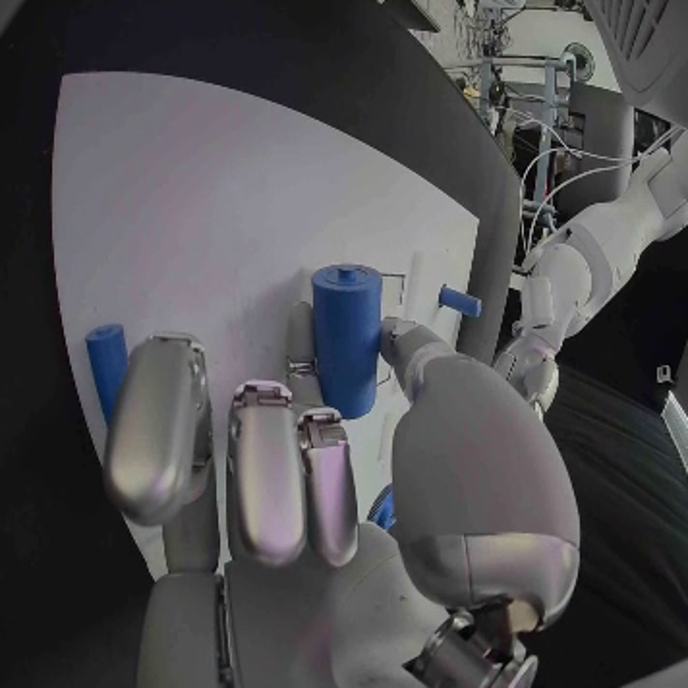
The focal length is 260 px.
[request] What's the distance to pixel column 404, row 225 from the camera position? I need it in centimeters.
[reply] 19.6 centimeters
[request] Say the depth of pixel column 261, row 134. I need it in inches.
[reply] 4.2 inches
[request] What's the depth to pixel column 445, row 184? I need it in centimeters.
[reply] 23.2 centimeters
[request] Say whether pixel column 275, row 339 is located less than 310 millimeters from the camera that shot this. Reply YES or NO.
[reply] YES
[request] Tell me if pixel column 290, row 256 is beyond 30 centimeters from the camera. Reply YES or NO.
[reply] NO
